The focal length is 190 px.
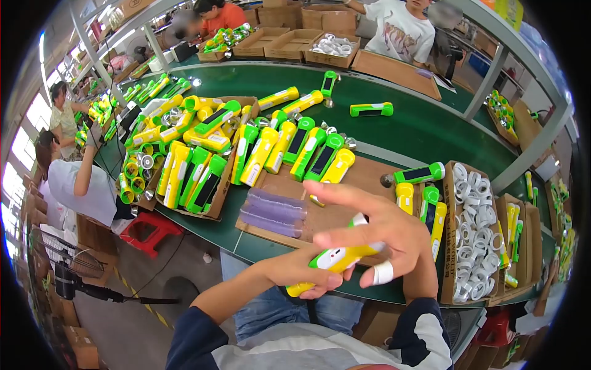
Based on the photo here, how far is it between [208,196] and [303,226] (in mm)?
255

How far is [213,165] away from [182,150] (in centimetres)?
9.9

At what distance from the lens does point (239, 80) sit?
1.451 m

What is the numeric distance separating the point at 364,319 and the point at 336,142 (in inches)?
34.08

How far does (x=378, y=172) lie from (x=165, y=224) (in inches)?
49.33

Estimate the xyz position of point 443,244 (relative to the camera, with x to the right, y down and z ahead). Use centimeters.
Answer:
(42.7, 17.1, 40.8)

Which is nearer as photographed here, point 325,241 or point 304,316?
point 325,241

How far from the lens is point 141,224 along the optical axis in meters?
1.141

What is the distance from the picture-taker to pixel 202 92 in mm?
1112

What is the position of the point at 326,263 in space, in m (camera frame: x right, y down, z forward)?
(0.038, 0.095, 0.218)

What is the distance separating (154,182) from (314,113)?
0.600 m

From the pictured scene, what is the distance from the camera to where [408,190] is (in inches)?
17.59

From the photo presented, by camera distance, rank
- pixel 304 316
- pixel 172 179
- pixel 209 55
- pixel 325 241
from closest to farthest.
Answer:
pixel 325 241 < pixel 172 179 < pixel 304 316 < pixel 209 55

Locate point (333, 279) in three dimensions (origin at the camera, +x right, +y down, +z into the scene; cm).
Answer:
(4.4, 11.1, 20.1)

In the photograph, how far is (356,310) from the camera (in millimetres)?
464

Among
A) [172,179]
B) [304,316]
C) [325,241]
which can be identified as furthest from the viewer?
[304,316]

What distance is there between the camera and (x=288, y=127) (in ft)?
1.801

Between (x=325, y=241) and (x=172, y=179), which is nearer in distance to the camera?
(x=325, y=241)

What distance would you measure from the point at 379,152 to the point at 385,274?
44.7 cm

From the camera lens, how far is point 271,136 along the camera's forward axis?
0.502m

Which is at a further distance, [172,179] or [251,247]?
[251,247]

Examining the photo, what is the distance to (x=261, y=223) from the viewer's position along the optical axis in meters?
0.442

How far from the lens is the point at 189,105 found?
46.5cm
